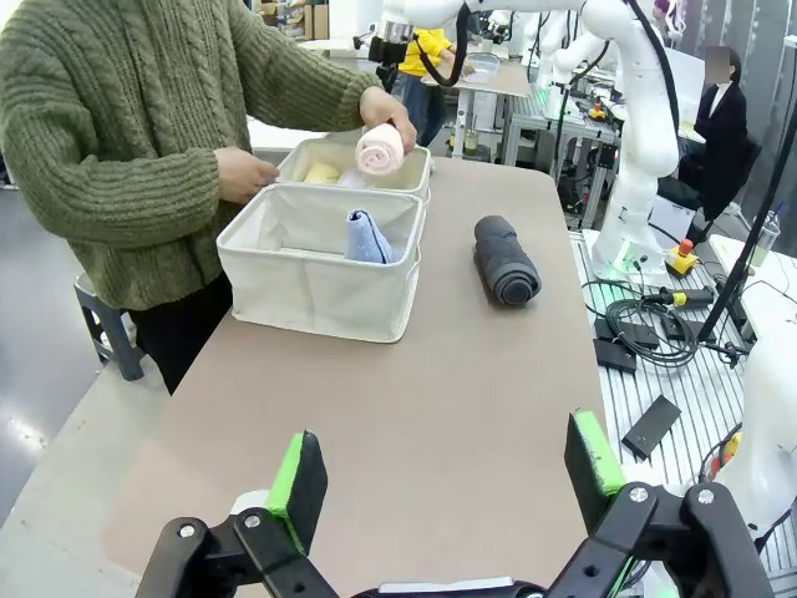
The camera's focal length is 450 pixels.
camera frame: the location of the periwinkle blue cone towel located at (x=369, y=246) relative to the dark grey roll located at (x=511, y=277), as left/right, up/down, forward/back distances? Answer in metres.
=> 0.218 metres to the left, then 0.034 metres up, then 0.107 metres back
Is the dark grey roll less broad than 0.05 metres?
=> no
